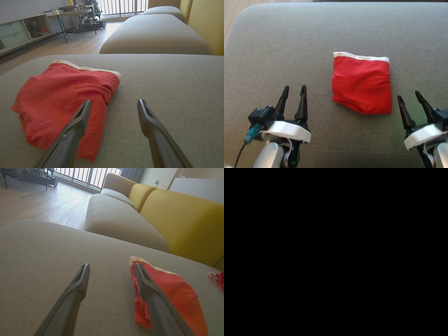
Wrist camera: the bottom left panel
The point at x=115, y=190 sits 2277 millimeters from the camera.
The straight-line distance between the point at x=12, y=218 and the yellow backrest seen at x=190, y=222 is 1340 millimeters.
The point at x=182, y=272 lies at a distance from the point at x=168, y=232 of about 562 millimeters.
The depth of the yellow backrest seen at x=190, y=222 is 707 millimeters.
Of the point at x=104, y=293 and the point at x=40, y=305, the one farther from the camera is the point at x=104, y=293.
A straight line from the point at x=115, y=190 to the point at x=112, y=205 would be 1551 millimeters long.
